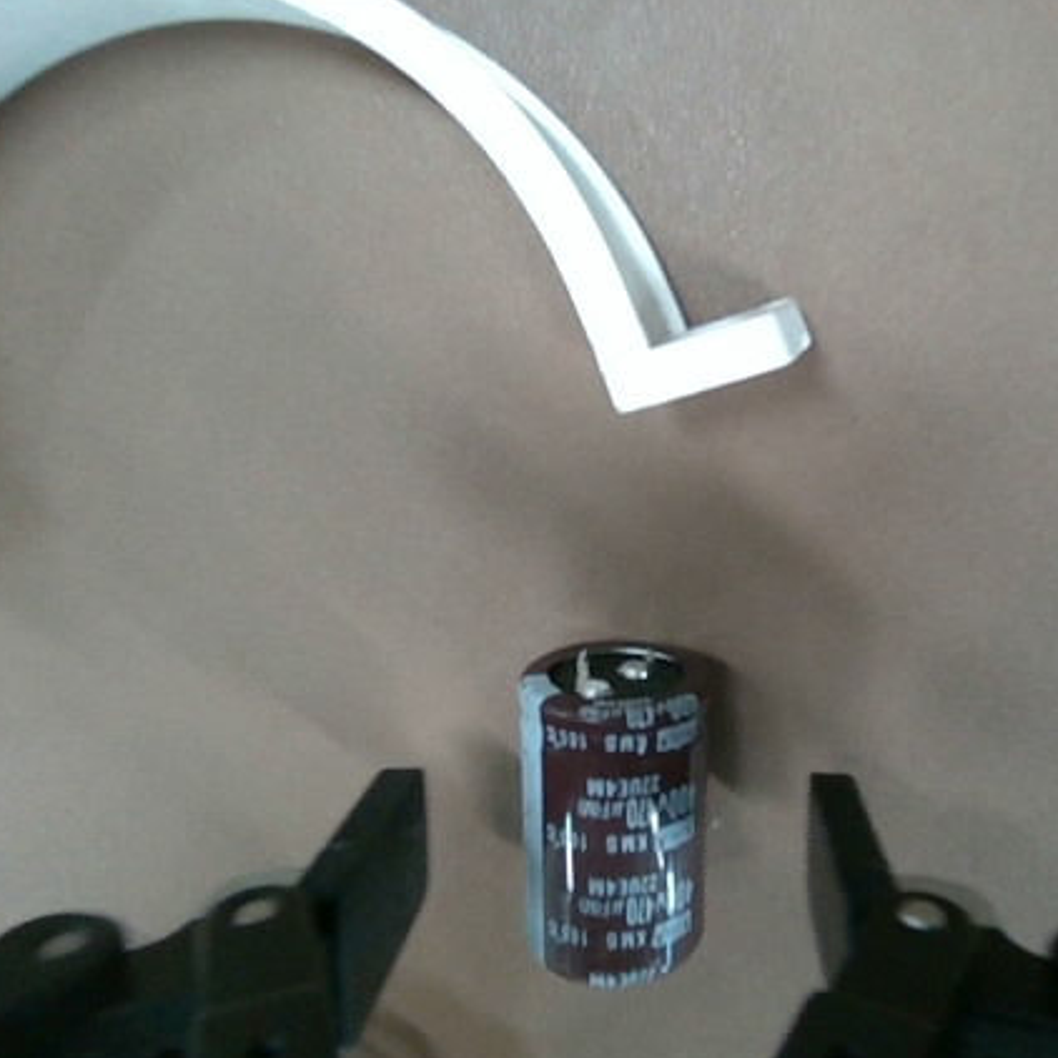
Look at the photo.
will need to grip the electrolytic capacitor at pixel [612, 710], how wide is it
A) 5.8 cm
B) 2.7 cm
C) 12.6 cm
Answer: B)
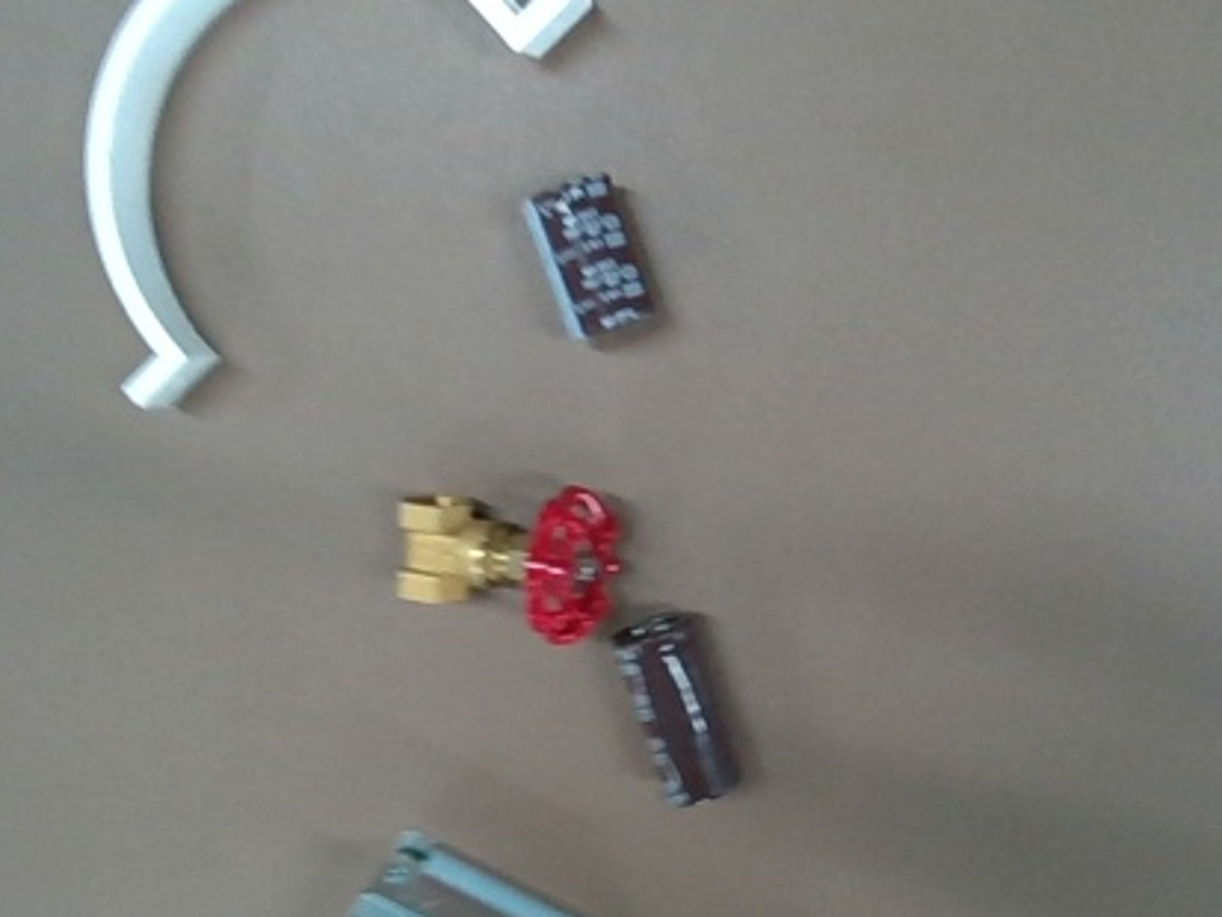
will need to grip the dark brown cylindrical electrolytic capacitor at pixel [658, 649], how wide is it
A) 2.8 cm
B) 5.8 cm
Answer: A)
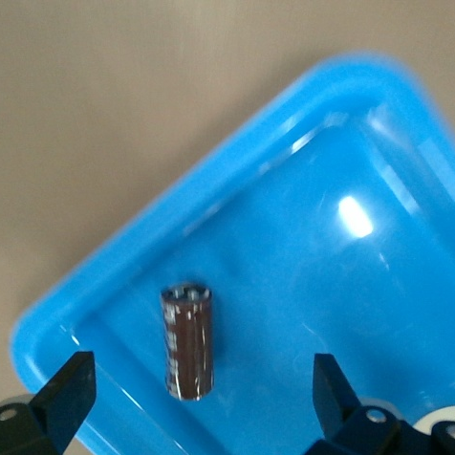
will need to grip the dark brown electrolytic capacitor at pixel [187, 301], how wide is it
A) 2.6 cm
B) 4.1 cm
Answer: A)
